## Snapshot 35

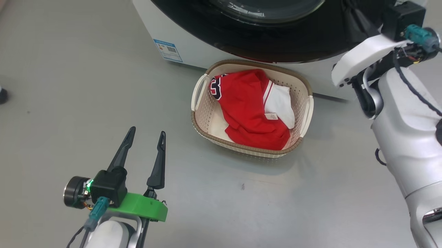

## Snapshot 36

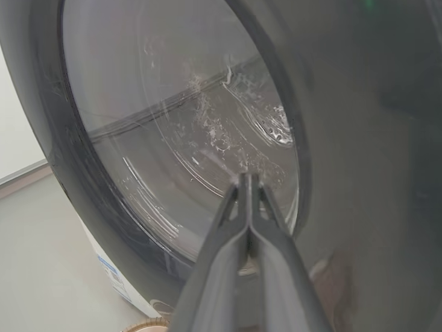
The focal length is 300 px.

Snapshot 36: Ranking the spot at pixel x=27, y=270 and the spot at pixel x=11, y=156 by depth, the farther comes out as the spot at pixel x=11, y=156.
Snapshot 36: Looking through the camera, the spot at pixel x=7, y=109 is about 91.8 centimetres away.
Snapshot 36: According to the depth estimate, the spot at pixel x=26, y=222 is 91.4 centimetres from the camera.
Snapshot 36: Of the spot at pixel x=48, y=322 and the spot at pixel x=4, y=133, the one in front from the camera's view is the spot at pixel x=48, y=322.
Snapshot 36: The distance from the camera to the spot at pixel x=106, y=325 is 57.4 centimetres.
